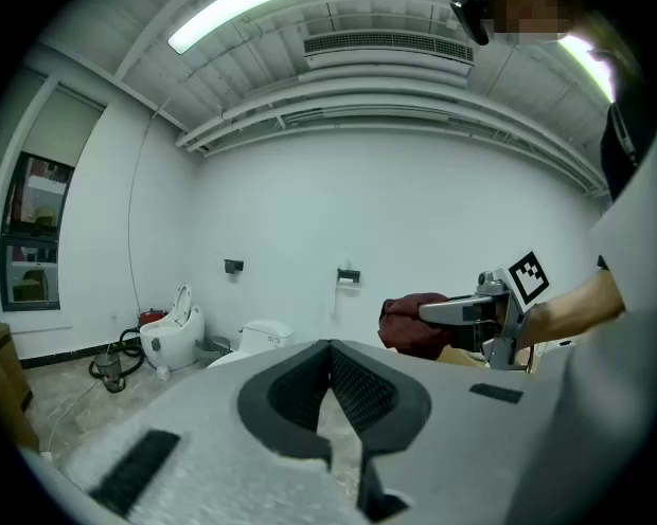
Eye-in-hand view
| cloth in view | Yes |
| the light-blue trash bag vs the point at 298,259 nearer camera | Not in view |
